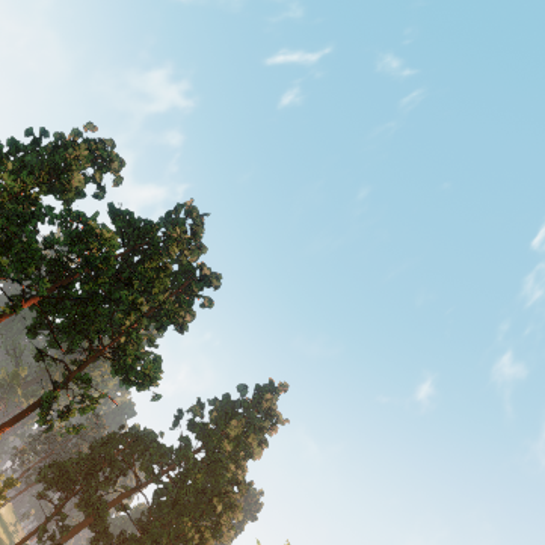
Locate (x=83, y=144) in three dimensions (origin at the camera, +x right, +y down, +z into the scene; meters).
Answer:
(-15.84, -10.50, 38.52)

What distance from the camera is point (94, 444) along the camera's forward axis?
51554 millimetres

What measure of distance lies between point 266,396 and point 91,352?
24496mm

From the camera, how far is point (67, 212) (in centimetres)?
3666

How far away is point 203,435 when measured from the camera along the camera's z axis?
5613cm

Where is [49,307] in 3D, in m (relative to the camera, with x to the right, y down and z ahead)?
(-19.21, 2.99, 38.43)

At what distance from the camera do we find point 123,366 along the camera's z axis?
4091 cm

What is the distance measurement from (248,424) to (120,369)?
24.3 metres

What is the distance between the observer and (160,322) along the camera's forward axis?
4842 centimetres

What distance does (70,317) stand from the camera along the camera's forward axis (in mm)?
41074

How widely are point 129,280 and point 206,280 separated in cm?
1141

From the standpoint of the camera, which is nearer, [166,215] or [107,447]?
[166,215]

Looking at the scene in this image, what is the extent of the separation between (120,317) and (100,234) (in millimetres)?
7849

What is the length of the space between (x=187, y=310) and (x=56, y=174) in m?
19.2

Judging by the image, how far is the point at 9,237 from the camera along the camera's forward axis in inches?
1364

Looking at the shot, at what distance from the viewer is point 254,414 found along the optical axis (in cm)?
6101

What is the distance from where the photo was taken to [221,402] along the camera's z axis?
204ft

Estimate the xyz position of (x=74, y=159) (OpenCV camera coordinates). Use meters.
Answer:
(-16.00, -8.94, 37.00)

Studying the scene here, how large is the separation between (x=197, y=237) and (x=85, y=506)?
99.2ft
